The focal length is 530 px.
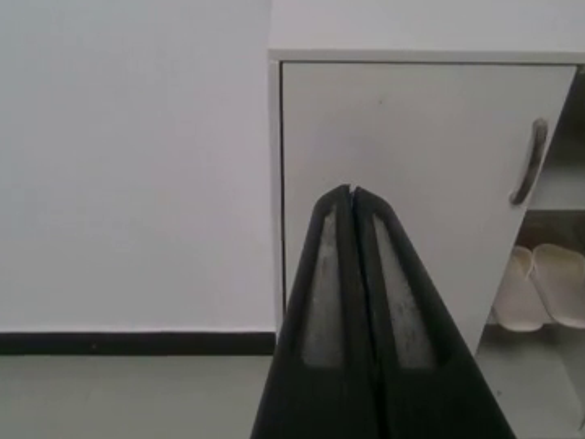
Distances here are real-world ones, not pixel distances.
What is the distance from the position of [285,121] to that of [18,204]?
2.194 ft

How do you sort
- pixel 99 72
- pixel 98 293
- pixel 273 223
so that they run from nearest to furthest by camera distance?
pixel 273 223 → pixel 99 72 → pixel 98 293

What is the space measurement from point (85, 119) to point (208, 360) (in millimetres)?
602

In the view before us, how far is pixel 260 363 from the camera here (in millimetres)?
1198

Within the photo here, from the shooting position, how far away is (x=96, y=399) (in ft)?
3.753

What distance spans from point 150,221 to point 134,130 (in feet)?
0.623

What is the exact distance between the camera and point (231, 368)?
1191 millimetres

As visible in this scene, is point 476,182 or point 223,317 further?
point 223,317

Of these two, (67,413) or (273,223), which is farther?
(67,413)

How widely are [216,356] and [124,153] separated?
0.533m

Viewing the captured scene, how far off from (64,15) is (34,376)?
795 millimetres

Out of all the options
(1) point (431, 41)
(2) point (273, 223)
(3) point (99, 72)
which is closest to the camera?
(1) point (431, 41)

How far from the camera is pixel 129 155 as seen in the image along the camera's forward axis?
0.908m

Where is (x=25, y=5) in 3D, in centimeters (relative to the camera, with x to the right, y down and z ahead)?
(-37.6, -30.1, 76.3)

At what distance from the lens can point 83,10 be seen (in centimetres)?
76.8

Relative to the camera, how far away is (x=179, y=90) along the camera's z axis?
2.750 ft

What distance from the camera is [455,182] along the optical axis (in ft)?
1.871

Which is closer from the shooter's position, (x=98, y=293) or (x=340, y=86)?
(x=340, y=86)

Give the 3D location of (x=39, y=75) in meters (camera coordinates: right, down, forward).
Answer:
(-0.385, -0.219, 0.823)

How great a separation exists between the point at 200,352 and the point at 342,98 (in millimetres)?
860

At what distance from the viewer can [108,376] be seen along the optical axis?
46.40 inches

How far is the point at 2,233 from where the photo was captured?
1.014 m

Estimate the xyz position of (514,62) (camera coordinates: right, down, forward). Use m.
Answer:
(0.205, -0.145, 0.489)
